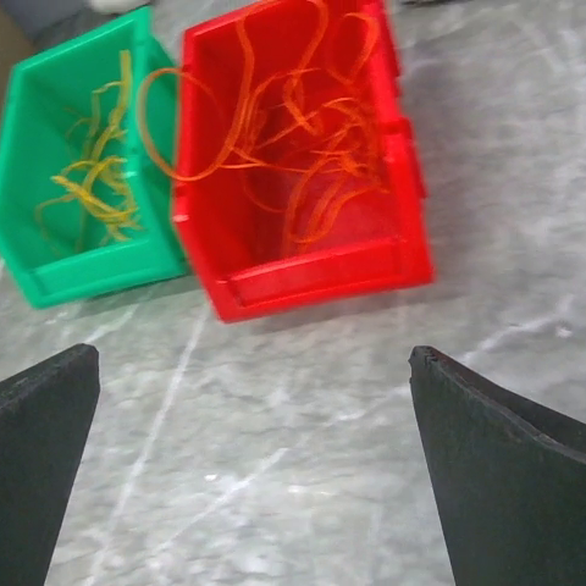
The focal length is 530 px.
Check the distance from my fingertips to the bin near (70, 263).
1: 92.7 cm 2: 58.2 cm 3: 22.9 cm 4: 36.5 cm
=> 3
